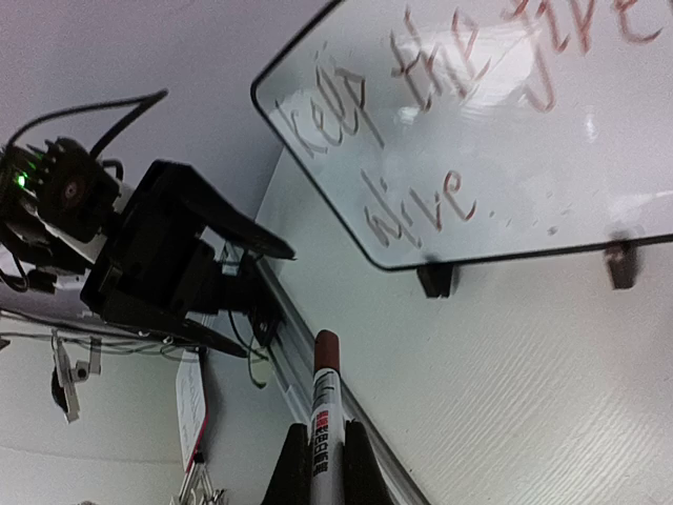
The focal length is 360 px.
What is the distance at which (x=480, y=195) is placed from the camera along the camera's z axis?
0.220 m

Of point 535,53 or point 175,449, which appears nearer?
point 535,53

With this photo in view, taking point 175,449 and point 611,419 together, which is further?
point 175,449

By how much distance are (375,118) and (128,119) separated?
20.73 inches

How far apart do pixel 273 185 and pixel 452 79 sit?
0.528 m

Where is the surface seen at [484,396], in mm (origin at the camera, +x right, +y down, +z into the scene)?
(123, 113, 254)

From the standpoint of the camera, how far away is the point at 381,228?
305mm

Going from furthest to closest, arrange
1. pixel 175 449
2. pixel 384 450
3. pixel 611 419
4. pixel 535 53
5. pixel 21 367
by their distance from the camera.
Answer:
1. pixel 175 449
2. pixel 21 367
3. pixel 611 419
4. pixel 535 53
5. pixel 384 450

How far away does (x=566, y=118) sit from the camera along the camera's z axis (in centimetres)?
14.9

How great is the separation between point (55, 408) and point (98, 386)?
0.852 feet

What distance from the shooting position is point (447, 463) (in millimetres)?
263

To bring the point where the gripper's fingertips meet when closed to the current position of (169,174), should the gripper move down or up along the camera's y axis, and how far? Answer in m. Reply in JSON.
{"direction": "up", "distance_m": 0.097}

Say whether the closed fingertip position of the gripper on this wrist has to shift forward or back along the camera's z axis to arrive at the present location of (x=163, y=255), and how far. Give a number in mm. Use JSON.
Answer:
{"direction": "forward", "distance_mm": 113}

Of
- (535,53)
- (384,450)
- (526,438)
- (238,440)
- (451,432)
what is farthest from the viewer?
(238,440)

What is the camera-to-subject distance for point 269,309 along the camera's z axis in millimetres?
549

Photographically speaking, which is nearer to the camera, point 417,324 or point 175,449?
point 417,324

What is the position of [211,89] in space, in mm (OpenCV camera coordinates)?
(-212, -295, 588)

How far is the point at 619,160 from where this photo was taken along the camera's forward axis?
14.3cm

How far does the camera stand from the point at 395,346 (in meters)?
0.346

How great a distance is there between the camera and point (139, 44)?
0.494 meters

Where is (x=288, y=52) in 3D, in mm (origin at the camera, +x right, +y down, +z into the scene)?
(-27, -136, 218)

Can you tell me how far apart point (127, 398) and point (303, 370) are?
1168mm

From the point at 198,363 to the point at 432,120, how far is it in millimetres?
777

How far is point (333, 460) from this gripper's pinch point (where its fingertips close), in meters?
0.016

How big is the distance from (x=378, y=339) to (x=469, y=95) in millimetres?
263

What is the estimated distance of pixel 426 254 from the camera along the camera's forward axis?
292 millimetres

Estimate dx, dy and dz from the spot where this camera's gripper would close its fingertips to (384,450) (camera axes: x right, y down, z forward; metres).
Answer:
(0.011, -0.004, -0.017)
